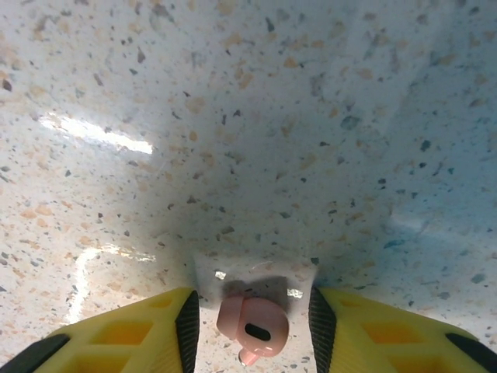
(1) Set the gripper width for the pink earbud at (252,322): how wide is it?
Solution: 1.6 centimeters.
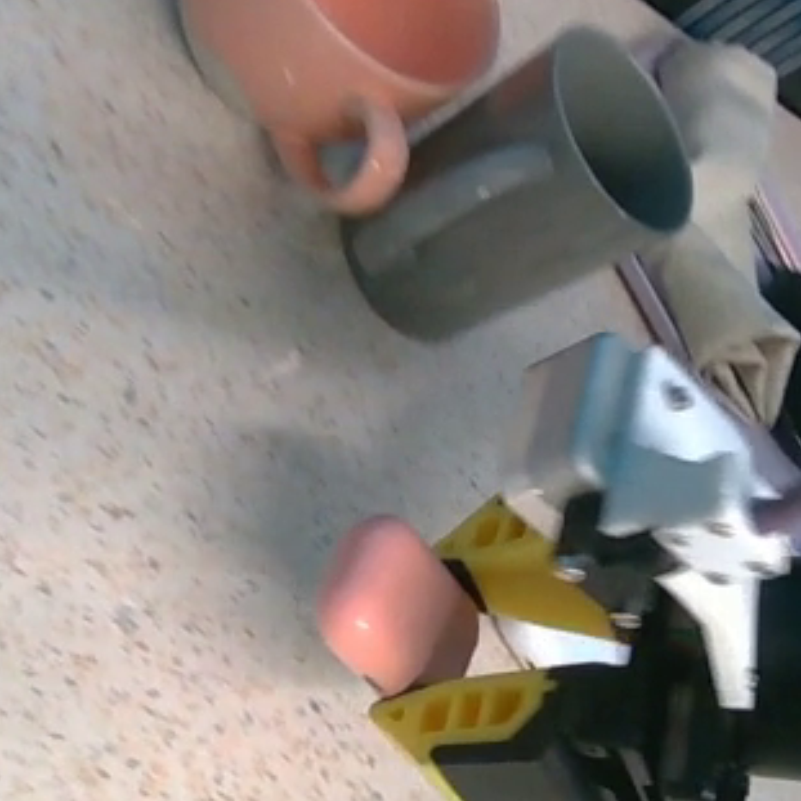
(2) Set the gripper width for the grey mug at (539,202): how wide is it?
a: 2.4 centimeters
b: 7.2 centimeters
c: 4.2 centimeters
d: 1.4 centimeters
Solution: b
